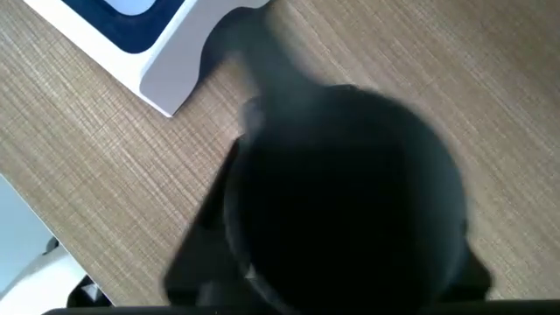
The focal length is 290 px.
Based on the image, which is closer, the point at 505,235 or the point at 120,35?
the point at 120,35

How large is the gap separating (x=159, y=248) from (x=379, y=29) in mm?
182

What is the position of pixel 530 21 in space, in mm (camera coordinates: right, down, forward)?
(148, -79, 166)

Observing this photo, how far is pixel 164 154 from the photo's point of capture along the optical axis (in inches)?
6.60

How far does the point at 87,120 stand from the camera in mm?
170

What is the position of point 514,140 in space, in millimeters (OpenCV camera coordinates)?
(136, -9, 162)

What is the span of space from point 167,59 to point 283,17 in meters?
0.08

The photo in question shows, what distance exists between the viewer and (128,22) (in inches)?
4.41

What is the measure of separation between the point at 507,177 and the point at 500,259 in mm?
47

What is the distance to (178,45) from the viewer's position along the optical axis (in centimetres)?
11.4

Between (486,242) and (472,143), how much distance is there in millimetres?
57

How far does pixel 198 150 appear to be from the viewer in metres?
0.17

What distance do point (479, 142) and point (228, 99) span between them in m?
0.15

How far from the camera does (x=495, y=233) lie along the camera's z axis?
0.522ft

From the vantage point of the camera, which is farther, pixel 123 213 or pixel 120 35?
pixel 123 213

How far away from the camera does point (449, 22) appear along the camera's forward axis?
0.17 metres

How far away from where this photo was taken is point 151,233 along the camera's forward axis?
0.542 feet

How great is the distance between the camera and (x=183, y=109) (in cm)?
16.8

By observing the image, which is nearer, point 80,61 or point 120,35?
point 120,35

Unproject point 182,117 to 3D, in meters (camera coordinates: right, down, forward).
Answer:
(-0.057, -0.023, 0.168)

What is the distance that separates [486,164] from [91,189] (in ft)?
0.76
